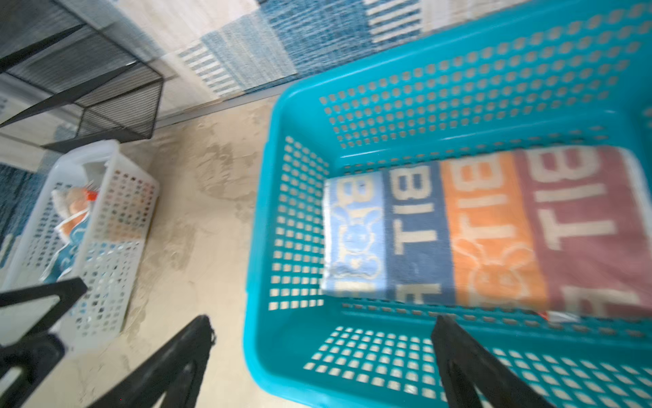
1. If this image were displayed mirrored, would the part of the towel at (517, 228) show up on the right or left half? Format: JSON
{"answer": "left"}
2. Does the left side of the frame lie nearer to the teal basket at (537, 75) than the right side does? Format: JSON
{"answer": "no"}
3. Suppose a sheet of paper hides the photo's left half. Would most of the teal basket at (537, 75) be hidden? Format: JSON
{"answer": "no"}
